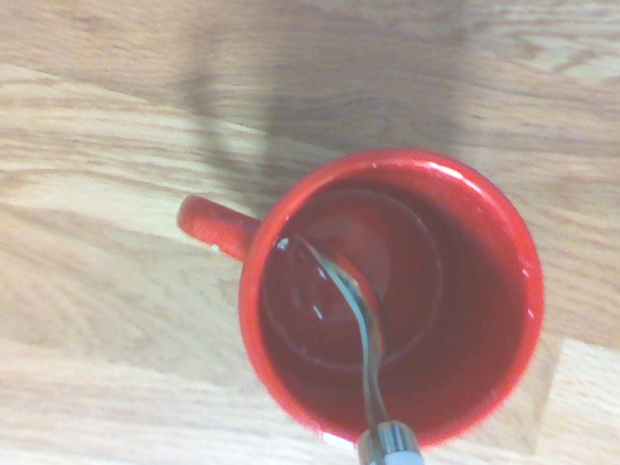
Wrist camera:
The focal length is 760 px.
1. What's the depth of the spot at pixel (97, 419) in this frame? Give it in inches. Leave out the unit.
11.4
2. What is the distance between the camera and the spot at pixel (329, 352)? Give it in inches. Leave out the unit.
11.0
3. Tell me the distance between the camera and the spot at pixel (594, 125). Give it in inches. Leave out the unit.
11.8
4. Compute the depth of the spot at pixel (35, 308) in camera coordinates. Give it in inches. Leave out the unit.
11.2
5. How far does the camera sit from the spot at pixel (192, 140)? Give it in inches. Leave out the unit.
11.2
